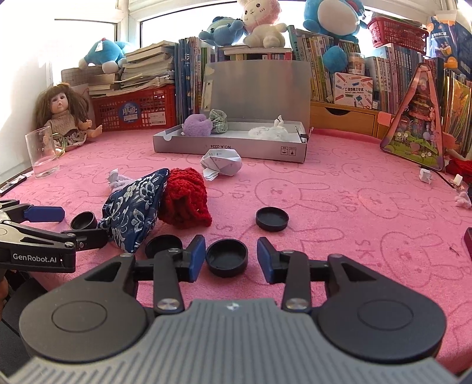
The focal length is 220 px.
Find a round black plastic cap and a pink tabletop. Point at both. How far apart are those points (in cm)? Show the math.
Round black plastic cap: pixel (226, 257), depth ≈ 15.9 cm
Pink tabletop: pixel (339, 207), depth ≈ 24.3 cm
Difference in the image plane ≈ 13.5 cm
Depth difference = 24.3 - 15.9 = 8.4 cm
Straight-line distance = √(difference in the image plane² + depth difference²) = √(13.5² + 8.4²) = 15.9 cm
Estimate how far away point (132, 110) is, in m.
0.690
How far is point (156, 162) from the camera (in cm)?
38.5
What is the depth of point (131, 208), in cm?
16.6
